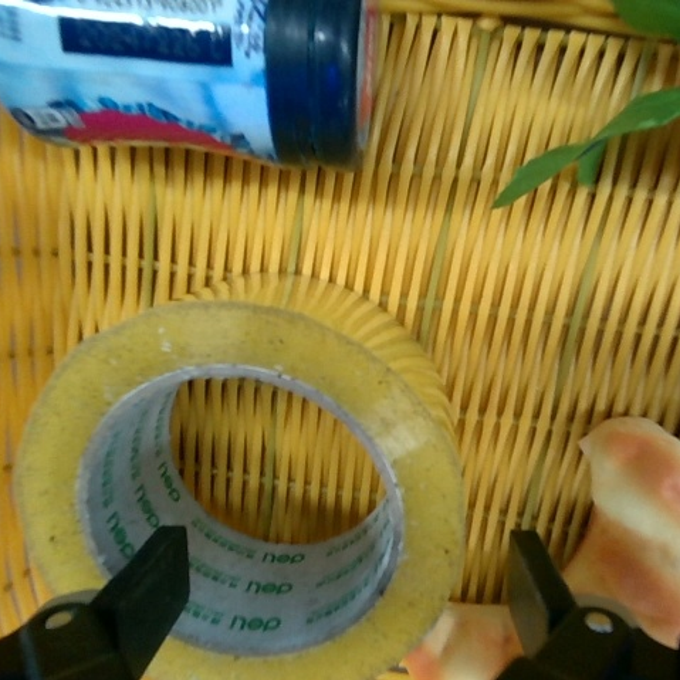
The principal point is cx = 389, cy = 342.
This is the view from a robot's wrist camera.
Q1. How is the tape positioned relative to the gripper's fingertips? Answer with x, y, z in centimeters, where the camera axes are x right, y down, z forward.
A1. [-0.5, 1.4, -1.2]

